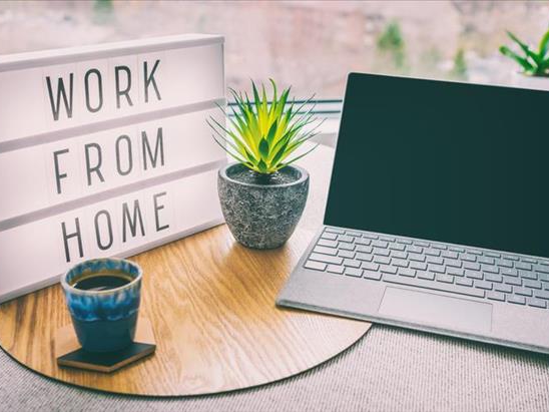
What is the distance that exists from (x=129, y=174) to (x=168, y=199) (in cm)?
8

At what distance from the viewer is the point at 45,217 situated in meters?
0.82

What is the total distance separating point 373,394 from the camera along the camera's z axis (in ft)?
2.15

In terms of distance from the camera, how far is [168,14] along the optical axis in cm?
142

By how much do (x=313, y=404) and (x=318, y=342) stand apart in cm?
10

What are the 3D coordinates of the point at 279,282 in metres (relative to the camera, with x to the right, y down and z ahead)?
(0.01, 0.10, 0.86)

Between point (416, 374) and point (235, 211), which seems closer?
point (416, 374)

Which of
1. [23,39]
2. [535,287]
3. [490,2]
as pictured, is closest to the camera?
[535,287]

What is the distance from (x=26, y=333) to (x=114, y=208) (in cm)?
21

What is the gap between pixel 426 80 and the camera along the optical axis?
0.97 metres

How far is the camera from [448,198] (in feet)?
3.11

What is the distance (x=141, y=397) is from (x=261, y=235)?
1.10ft

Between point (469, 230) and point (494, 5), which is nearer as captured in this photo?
point (469, 230)

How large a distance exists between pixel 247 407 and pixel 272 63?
3.50ft

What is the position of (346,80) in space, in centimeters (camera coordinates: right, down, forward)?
(10, -18, 99)

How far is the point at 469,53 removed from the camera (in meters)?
1.75

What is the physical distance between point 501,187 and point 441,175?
0.27 ft

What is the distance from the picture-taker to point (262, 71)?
1.54 meters

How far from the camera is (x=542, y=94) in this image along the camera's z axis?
3.07ft

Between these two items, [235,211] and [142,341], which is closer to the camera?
[142,341]

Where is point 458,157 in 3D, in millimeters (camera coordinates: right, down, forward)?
(259, -68, 953)

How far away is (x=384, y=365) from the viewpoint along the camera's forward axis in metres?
0.70

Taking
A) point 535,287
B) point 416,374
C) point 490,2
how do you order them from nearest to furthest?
point 416,374, point 535,287, point 490,2
